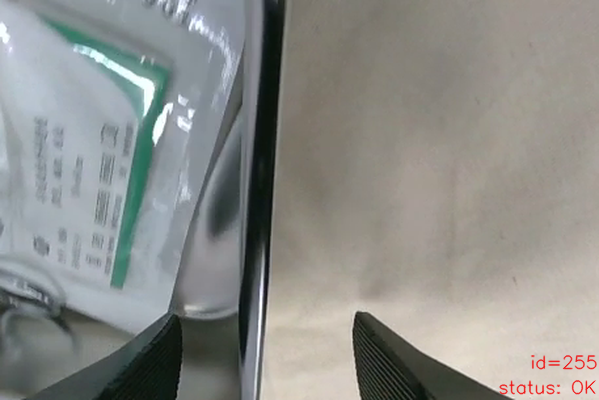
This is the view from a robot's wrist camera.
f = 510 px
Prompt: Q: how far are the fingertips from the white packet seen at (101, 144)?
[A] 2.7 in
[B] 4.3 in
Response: [A] 2.7 in

